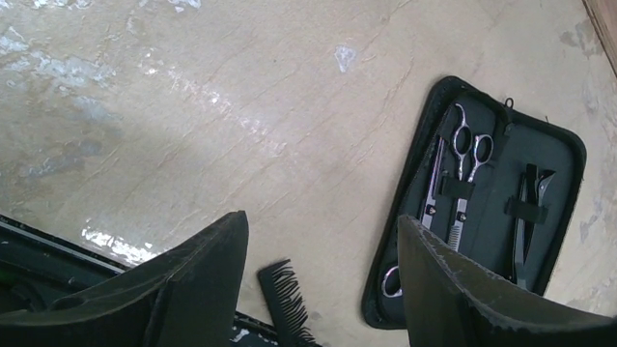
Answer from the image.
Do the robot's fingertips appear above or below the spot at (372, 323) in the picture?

above

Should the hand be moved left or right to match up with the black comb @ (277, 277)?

left

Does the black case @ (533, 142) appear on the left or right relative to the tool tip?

right

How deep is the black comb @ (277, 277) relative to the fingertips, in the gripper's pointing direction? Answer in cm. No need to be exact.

~4 cm

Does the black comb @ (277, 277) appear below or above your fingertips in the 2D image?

below

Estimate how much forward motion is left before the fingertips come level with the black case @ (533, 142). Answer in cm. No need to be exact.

~19 cm

